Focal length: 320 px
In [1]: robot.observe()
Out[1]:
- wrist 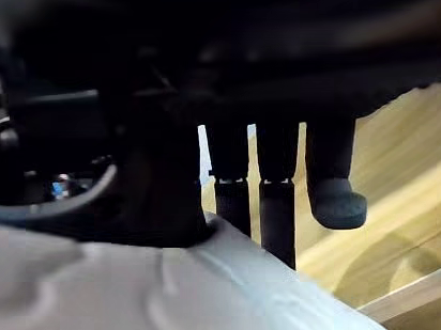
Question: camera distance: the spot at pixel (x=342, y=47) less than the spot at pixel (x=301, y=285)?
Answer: Yes.

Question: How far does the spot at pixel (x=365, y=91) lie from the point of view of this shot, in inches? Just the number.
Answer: 2.4

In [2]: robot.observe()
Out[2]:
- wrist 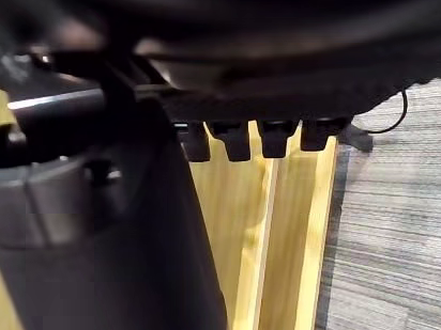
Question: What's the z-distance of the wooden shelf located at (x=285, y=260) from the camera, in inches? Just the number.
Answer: 21.1

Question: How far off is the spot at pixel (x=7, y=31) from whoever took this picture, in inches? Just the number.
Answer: 1.9

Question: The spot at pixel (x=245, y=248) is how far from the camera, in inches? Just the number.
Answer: 15.3

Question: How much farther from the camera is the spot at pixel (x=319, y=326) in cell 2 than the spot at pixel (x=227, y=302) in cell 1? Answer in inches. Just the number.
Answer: 20.7

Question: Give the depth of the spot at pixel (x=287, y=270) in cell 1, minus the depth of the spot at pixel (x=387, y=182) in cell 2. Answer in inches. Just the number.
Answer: -18.6

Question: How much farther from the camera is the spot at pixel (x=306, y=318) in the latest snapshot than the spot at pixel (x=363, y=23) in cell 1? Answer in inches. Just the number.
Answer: 18.4

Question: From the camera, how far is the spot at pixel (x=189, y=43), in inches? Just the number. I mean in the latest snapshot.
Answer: 2.0

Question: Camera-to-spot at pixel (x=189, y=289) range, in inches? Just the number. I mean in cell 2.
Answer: 2.4

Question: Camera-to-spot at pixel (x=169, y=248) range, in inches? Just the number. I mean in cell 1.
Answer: 2.6

